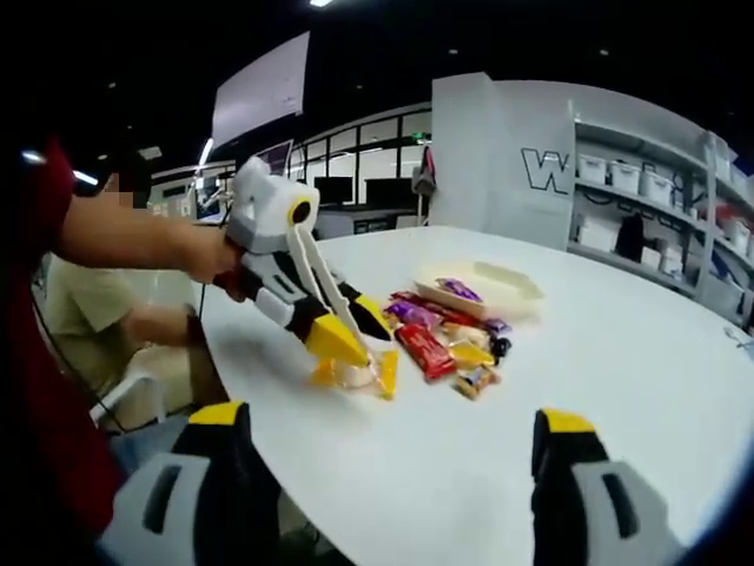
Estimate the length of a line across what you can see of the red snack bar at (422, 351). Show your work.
Actual span: about 3.0 cm
Edge pixels: (413, 358), (438, 342)
Span in the image = sqrt((438 - 413)^2 + (358 - 342)^2) = 30 px
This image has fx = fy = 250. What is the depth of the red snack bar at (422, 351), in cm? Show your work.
Distance from the camera = focal length * actual span / span in the image = 250 * 3.0 / 30 = 25.0 cm
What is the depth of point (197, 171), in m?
3.412
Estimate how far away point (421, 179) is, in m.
2.454
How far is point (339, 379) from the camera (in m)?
0.201
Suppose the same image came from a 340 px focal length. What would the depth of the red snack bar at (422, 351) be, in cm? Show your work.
Distance from the camera = focal length * actual span / span in the image = 340 * 3.0 / 30 = 34.0 cm
